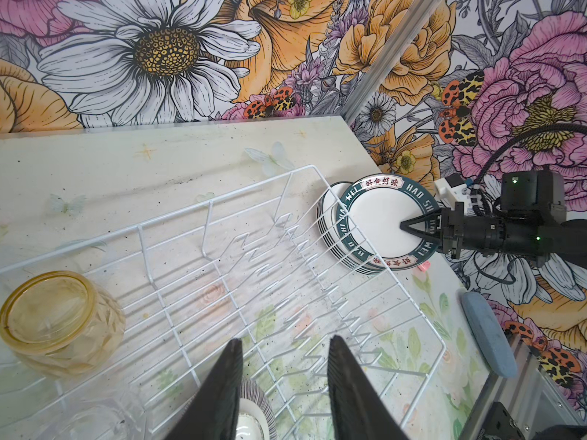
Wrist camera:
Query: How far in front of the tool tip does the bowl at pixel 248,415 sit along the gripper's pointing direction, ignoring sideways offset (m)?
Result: about 0.076 m
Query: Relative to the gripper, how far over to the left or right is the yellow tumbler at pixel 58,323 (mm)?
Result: 185 mm to the left
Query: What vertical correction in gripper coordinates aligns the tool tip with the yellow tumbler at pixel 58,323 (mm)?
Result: 80 mm down
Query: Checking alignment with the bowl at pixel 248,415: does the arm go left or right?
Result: left
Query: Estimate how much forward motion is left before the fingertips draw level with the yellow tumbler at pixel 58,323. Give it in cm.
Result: about 8.4 cm
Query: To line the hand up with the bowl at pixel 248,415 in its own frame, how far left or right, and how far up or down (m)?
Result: 0.036 m to the left, 0.194 m down
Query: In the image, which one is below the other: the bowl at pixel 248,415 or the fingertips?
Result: the bowl at pixel 248,415
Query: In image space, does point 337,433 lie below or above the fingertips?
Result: below
